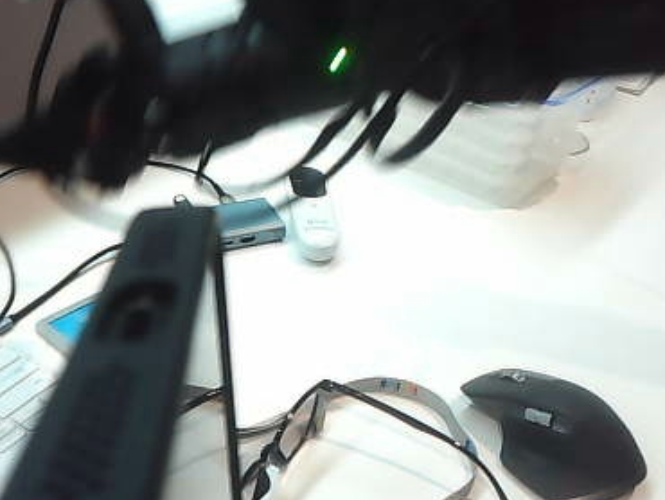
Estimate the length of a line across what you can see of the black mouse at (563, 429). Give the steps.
Physical size ~ 7.5 cm
Edges: (502, 464), (607, 406)
Apparent size = sqrt((607 - 502)**2 + (464 - 406)**2) = 120 px
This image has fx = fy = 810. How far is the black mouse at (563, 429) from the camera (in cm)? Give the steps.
Depth = focal length * physical size / apparent size = 810 * 7.5 / 120 = 50.6 cm
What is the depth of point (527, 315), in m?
0.66
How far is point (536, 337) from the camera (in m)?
0.64
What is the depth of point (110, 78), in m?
0.38
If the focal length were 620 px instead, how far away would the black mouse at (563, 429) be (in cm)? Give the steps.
Depth = focal length * physical size / apparent size = 620 * 7.5 / 120 = 38.8 cm
